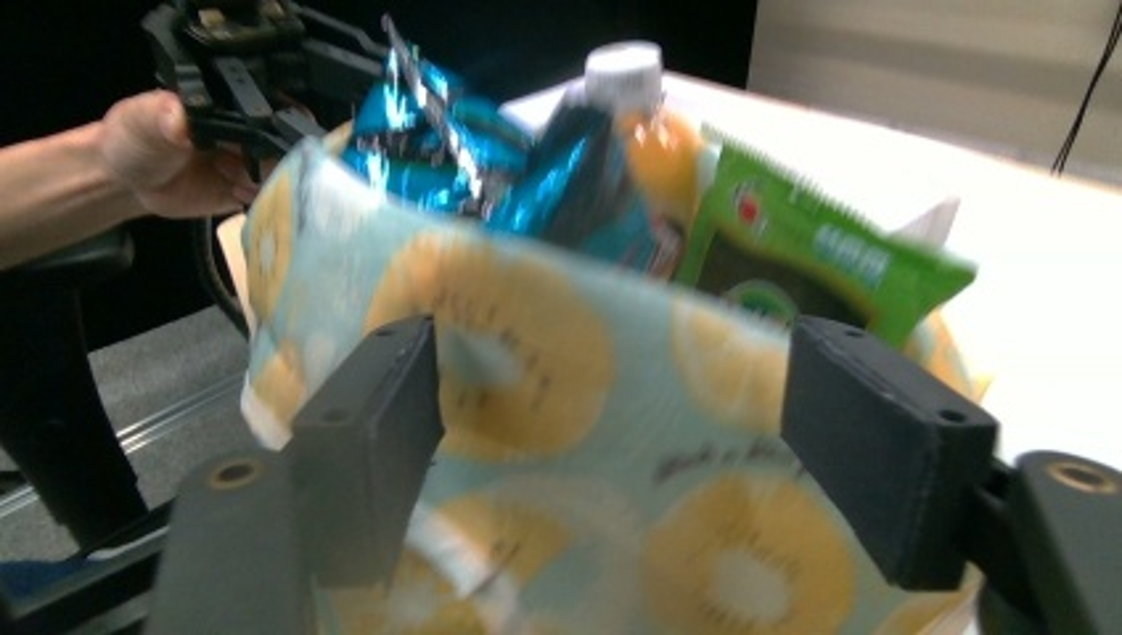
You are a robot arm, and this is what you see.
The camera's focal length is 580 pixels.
Suppose the picture is drawn on a screen starting at its bottom row. Which shows up first, the green packet at x=789, y=255 or the white ribbed cap at x=625, y=62?
The green packet
Were the photo printed and hung upside down on a wall, which of the white ribbed cap at x=625, y=62 or the green packet at x=789, y=255 would be seen nearer the floor?
The white ribbed cap
